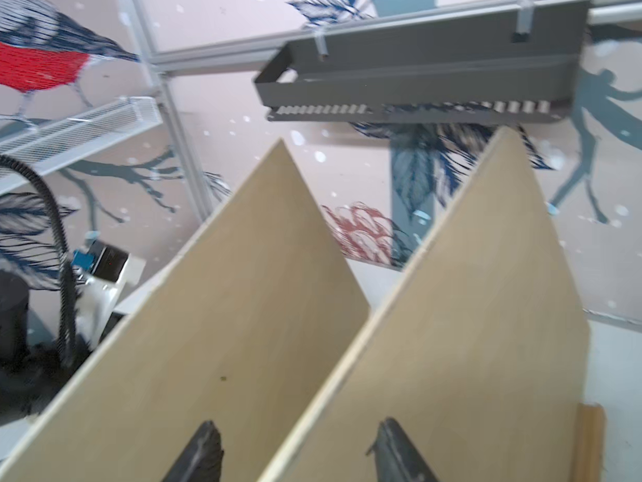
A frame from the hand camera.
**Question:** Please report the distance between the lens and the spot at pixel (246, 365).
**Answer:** 11.9in

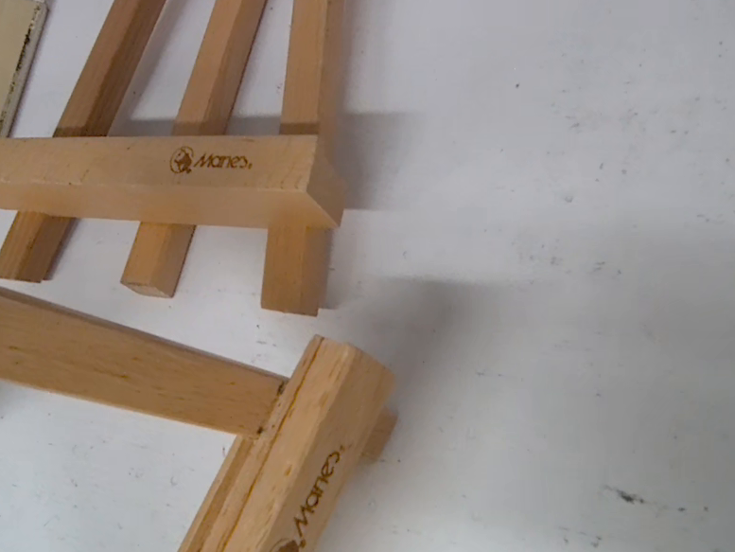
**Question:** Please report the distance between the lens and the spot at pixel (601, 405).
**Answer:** 8.0in

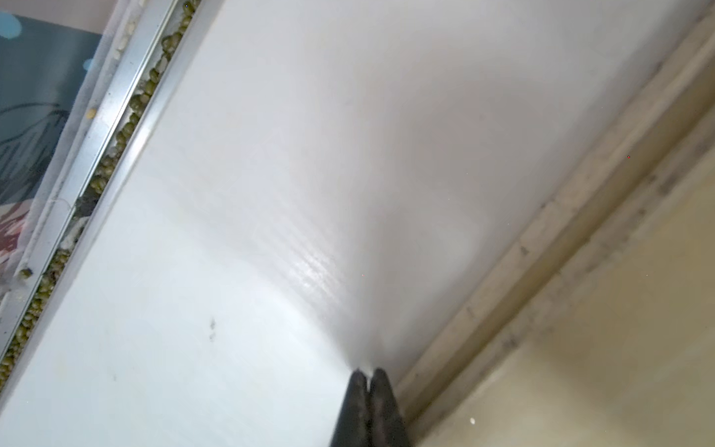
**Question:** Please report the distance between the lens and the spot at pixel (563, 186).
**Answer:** 3.1in

